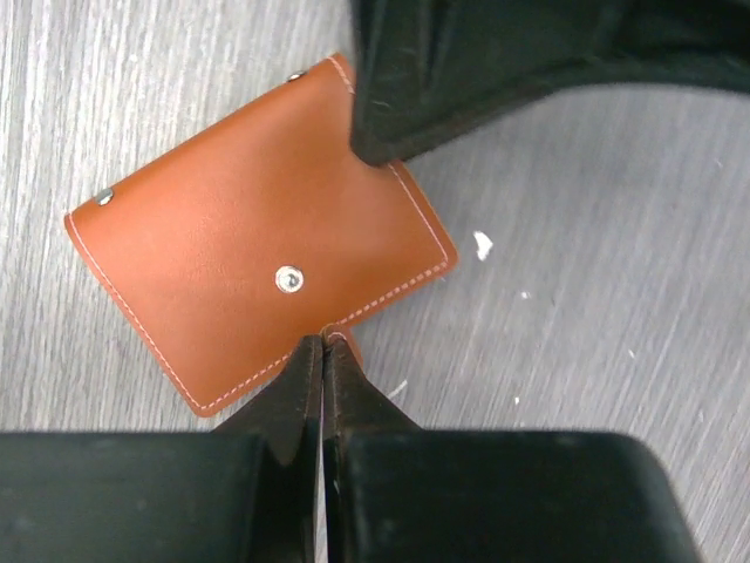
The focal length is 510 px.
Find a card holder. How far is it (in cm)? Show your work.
Position in the image: (259, 239)
Opposite edges: (129, 320), (381, 167)
Size in the image = sqrt((381 - 129)**2 + (320 - 167)**2) = 295 px
True size ~ 9.4 cm
Distance = focal length * true size / size in the image = 510 * 9.4 / 295 = 16.3 cm
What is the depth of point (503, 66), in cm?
10.5
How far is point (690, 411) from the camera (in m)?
0.22
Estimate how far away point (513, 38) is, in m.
0.10
